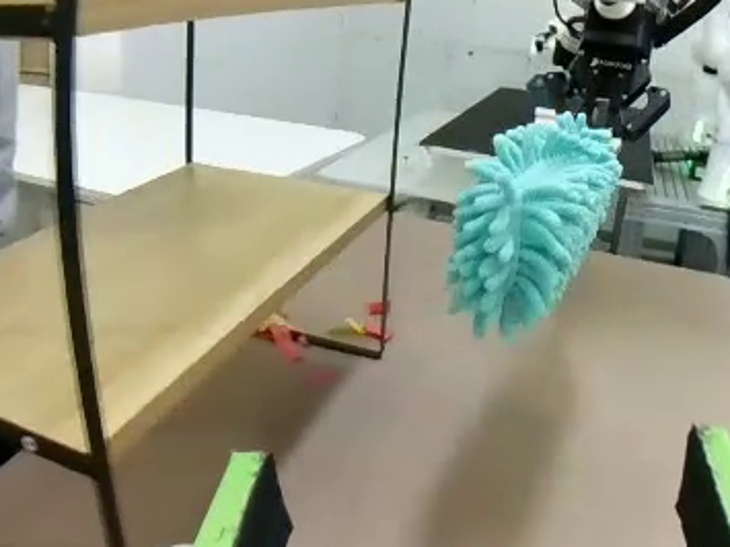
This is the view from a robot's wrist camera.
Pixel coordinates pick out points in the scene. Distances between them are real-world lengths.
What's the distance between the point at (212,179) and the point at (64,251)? 40.0 cm
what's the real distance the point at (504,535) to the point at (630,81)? 41.5 cm
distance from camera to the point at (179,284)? 44.5 cm
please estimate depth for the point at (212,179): 64.6 cm
